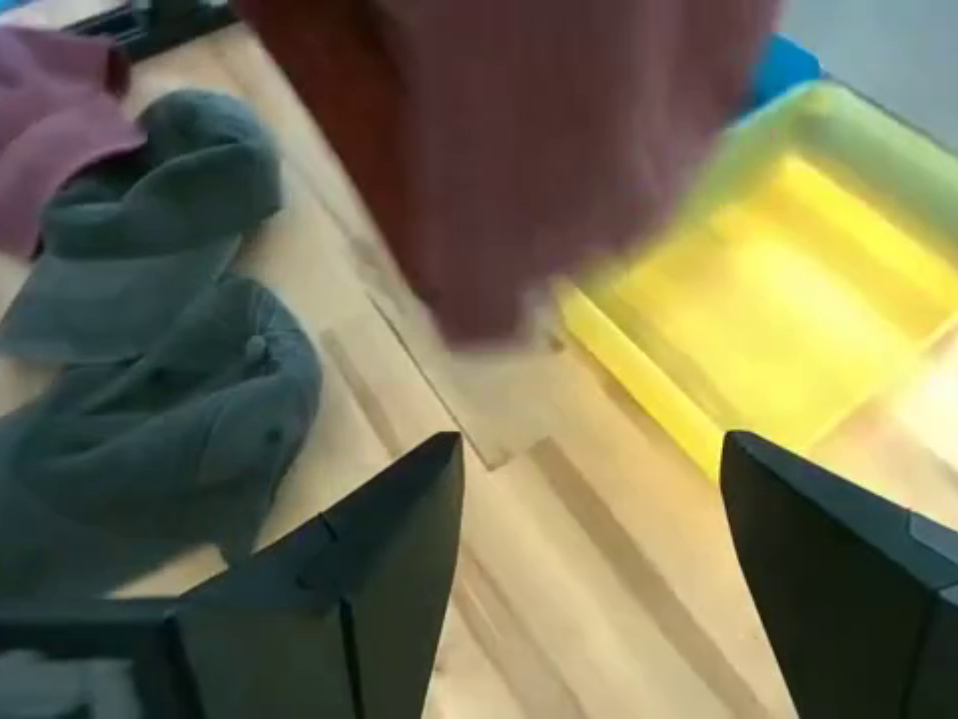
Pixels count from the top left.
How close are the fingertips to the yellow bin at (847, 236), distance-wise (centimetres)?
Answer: 42.6
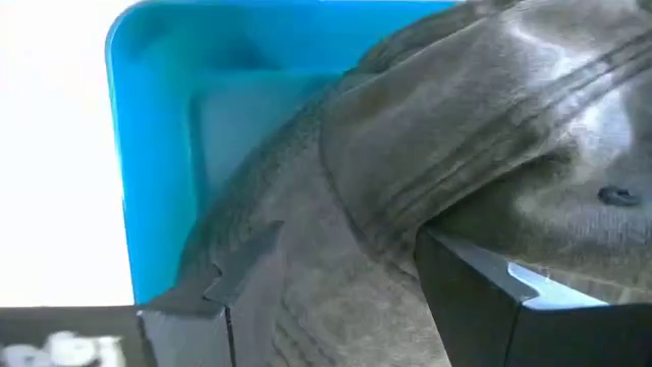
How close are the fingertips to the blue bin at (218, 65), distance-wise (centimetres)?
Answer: 11.8
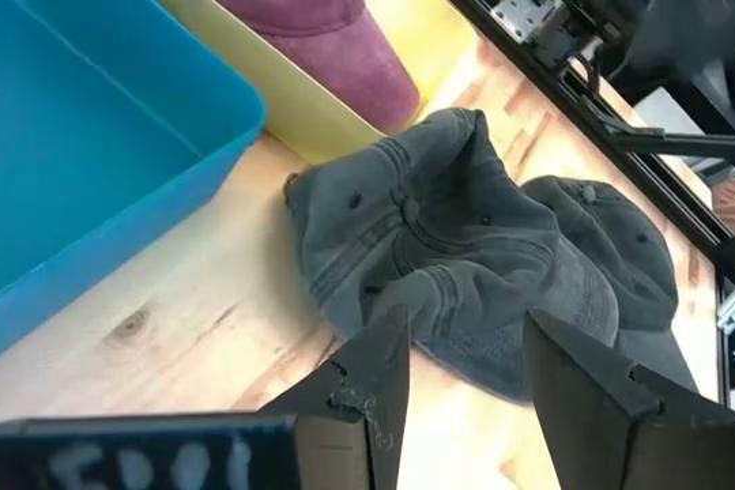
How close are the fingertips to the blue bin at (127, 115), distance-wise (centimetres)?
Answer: 25.3
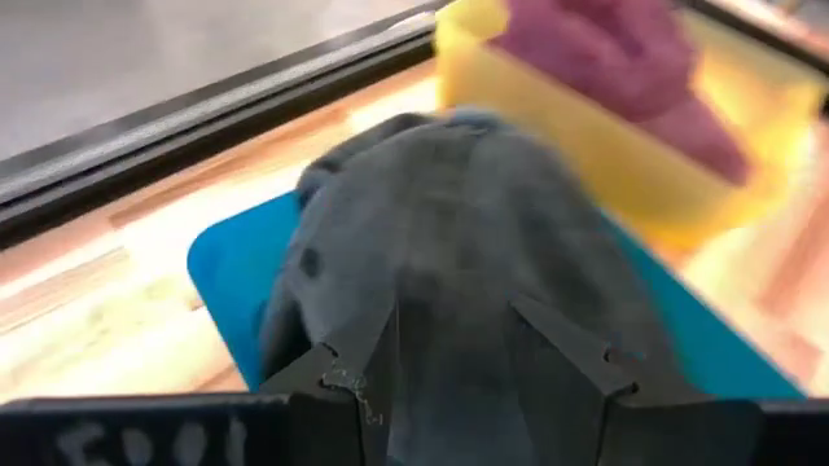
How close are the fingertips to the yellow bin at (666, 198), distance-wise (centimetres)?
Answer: 22.1
